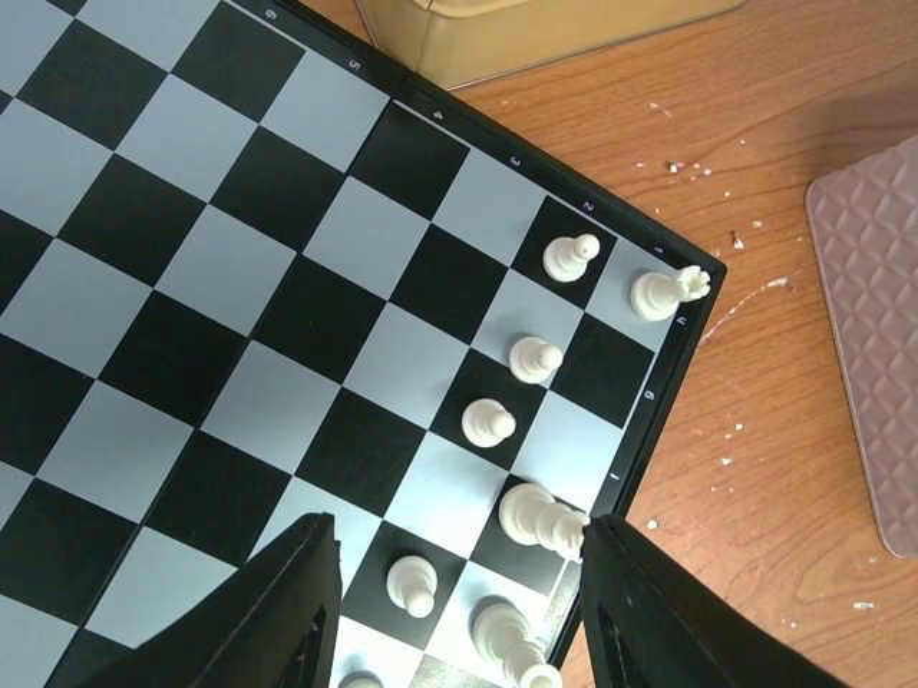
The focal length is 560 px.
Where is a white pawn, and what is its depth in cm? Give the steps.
Position in the image: (565, 258)
Edge pixels: (569, 237), (575, 280)
Apparent size = √((575 - 569)² + (280 - 237)²) = 43 px
True size ≈ 1.5 cm
Depth = focal length × true size / apparent size = 560 × 1.5 / 43 = 19.5 cm
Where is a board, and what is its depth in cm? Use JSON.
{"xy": [273, 247], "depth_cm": 18.0}
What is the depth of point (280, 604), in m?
0.065
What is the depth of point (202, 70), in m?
0.181
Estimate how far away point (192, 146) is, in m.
0.178
